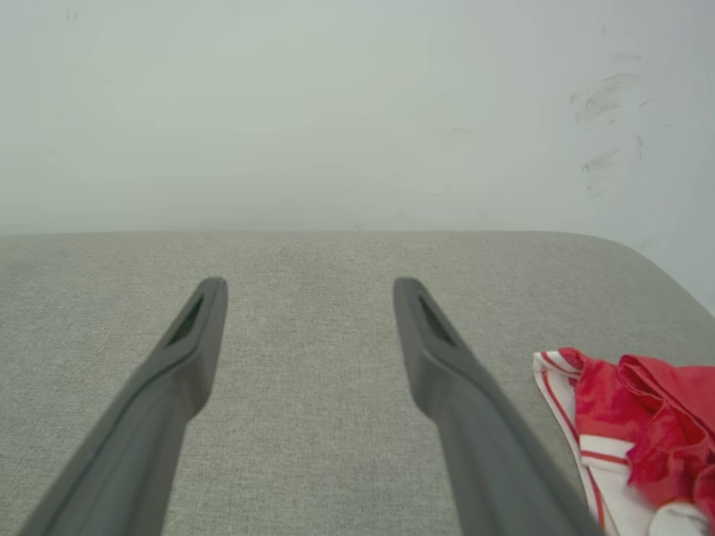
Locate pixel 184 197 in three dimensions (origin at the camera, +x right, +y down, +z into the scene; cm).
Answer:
(-29.7, -12.2, 68.8)

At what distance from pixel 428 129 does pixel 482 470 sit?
621 mm

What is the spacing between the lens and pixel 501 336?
0.350 metres

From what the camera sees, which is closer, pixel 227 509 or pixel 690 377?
pixel 227 509

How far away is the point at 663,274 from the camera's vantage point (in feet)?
1.590

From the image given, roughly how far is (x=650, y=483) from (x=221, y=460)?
0.235 metres

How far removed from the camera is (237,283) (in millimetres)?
401

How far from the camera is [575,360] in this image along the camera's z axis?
0.287 meters

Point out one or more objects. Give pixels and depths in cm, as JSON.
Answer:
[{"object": "garment", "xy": [701, 442], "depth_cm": 22.6}]

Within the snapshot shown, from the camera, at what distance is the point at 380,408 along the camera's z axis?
0.285 metres

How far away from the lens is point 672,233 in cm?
72.4

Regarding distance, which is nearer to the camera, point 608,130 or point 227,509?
point 227,509

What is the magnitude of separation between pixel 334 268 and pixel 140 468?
0.374 metres

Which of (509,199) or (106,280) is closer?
(106,280)

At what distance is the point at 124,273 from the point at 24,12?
0.462 meters

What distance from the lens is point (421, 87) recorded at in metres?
0.604

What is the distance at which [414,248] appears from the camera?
47.4cm

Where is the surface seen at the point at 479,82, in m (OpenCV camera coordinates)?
(0.167, -0.258, 0.602)
